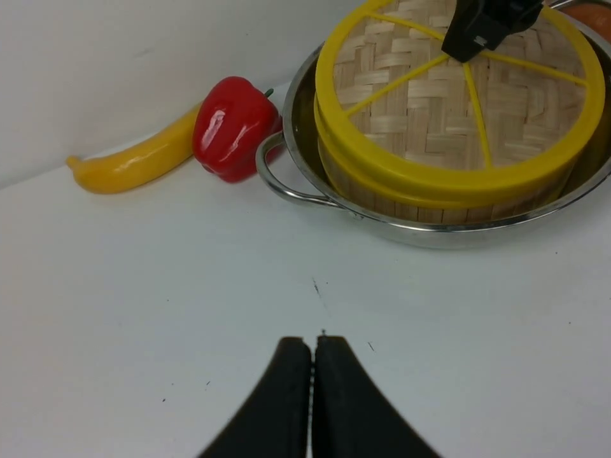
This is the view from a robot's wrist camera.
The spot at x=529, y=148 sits 0.408 metres from the camera.
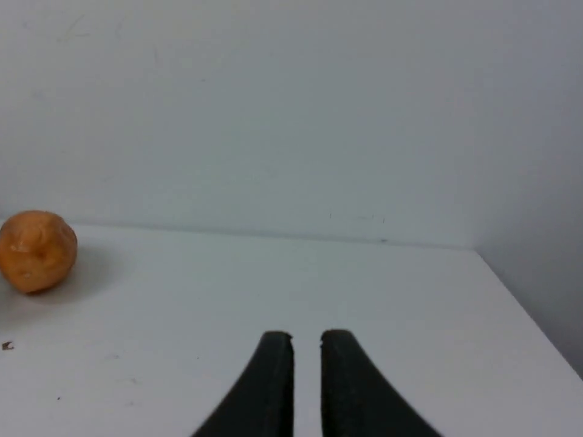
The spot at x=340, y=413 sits 0.093 metres from the camera.
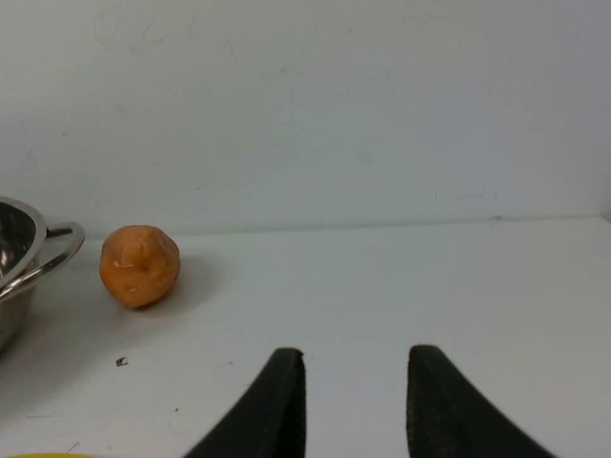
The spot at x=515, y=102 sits 0.533 metres from the camera.
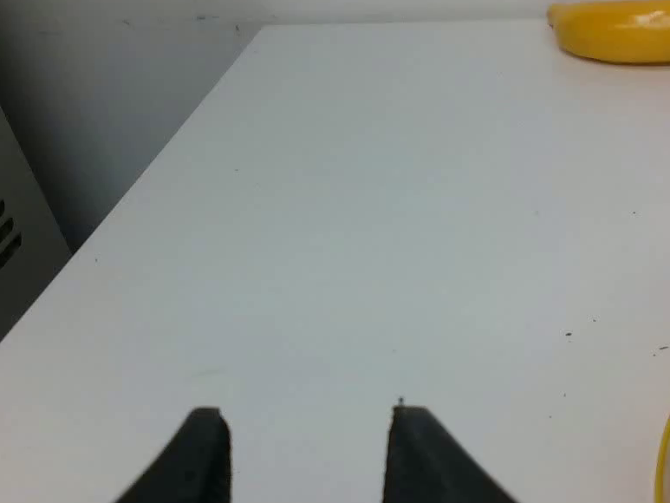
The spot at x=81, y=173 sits 0.815 metres from the camera.
